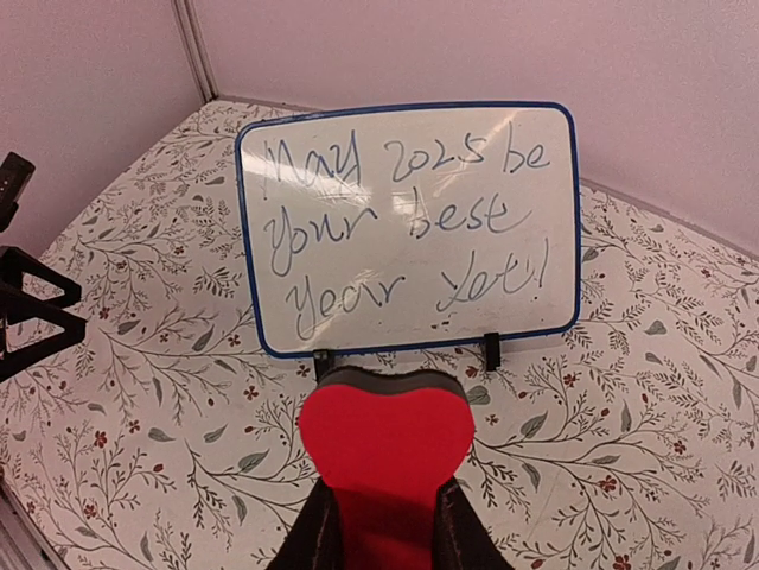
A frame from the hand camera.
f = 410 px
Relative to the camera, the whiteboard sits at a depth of 334 millimeters.
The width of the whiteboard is 208 millimeters.
